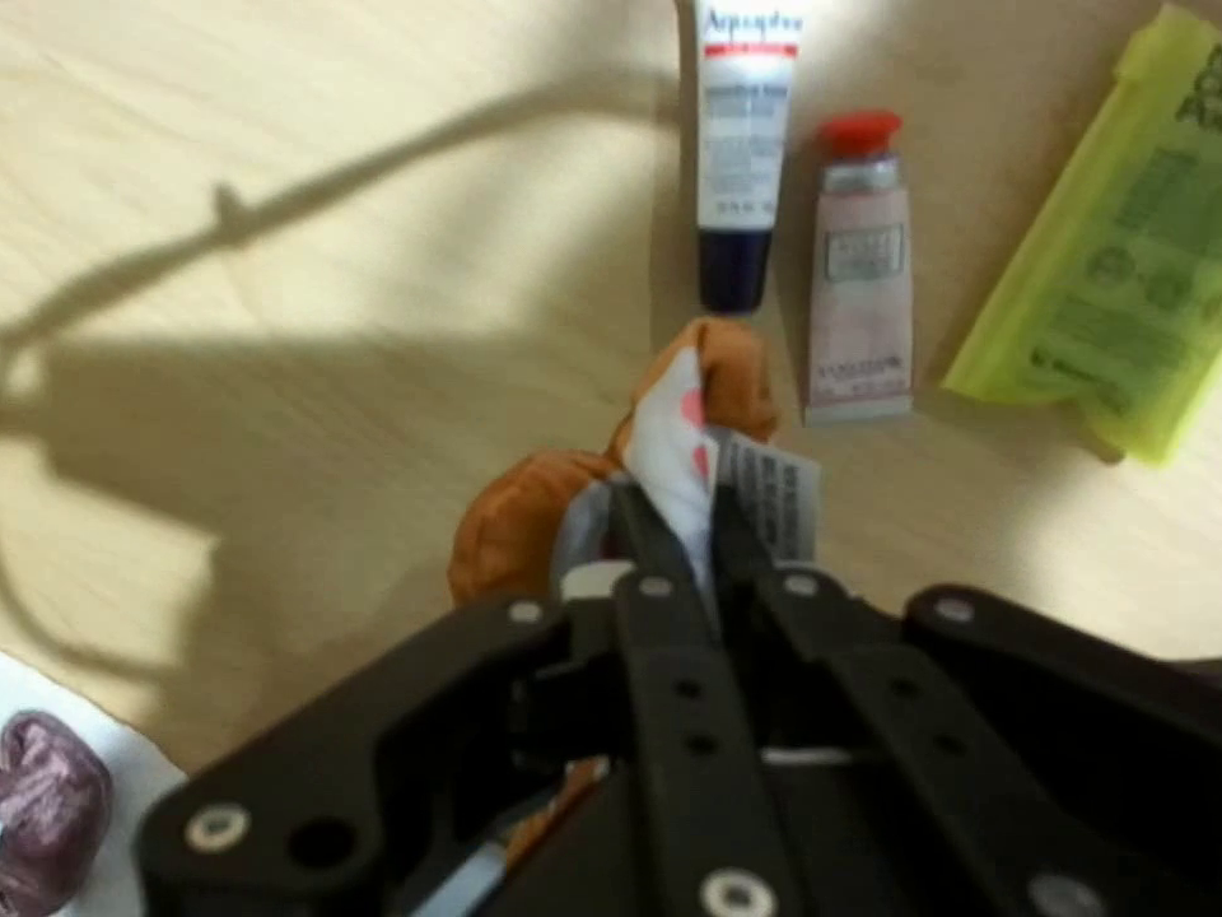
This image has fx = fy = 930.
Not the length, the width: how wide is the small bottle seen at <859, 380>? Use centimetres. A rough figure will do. Roughly 2 cm.
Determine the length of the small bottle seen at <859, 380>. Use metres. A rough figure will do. 0.08 m end to end.
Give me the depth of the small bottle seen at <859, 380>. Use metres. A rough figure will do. Depth: 0.24 m.
